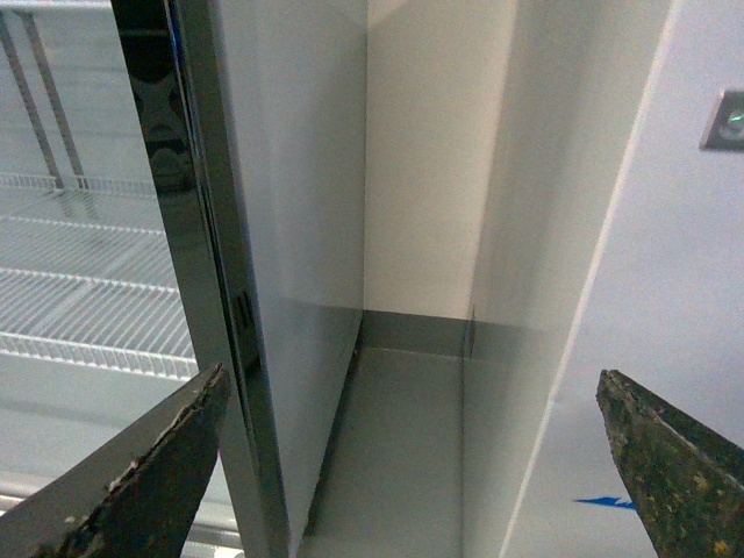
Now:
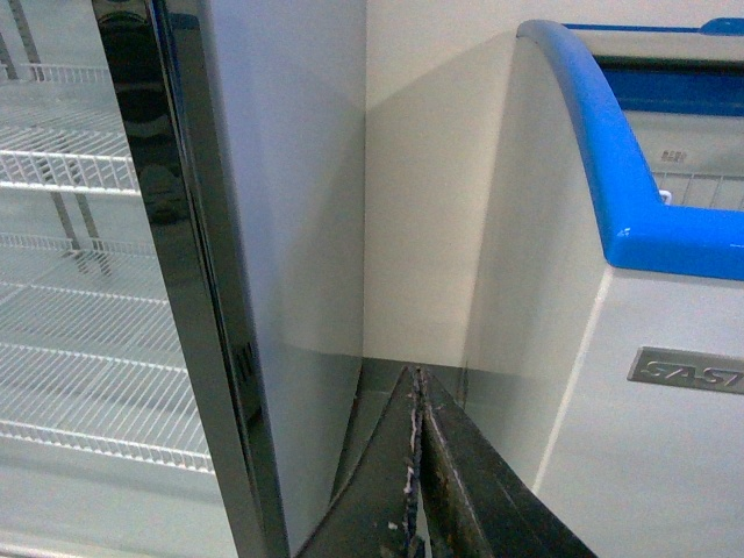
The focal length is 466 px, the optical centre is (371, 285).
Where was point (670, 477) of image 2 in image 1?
hidden
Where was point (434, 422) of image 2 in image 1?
on the gripper
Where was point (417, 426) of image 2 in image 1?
on the gripper
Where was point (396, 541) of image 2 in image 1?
on the gripper
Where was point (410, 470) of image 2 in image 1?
on the gripper
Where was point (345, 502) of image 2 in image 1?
on the gripper
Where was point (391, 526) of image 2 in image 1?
on the gripper
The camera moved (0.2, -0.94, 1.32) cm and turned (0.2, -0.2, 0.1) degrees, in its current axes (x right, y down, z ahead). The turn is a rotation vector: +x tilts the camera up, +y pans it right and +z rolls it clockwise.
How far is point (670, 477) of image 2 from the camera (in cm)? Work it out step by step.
In image 1: hidden, so can't triangulate
Estimated depth ≈ 29.1 cm
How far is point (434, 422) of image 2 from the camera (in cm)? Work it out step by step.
In image 1: it moves with the camera, so can't triangulate
Estimated depth ≈ 7.9 cm
